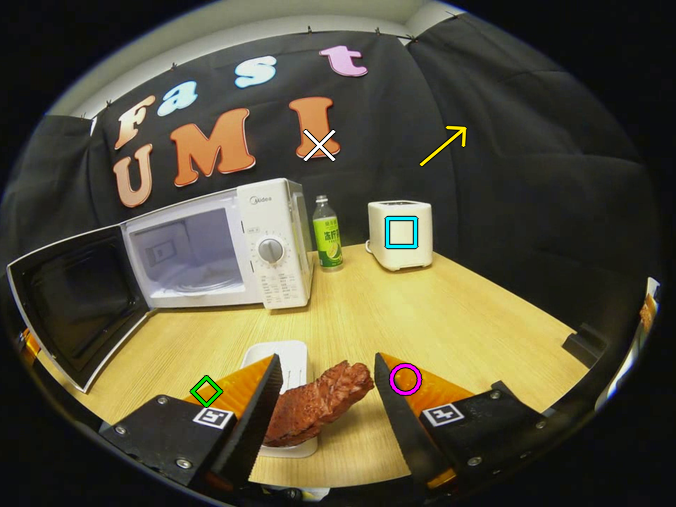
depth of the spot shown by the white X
About 28.4 inches.
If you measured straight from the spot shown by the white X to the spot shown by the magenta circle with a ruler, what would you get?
Roughly 32.3 inches.
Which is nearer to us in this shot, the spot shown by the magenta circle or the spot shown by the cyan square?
It's the spot shown by the magenta circle.
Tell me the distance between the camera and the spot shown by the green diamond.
Looks like 3.1 inches.
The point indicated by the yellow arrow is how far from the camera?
About 25.2 inches from the camera.
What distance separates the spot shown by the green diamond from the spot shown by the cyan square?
Straight line: 18.6 inches.
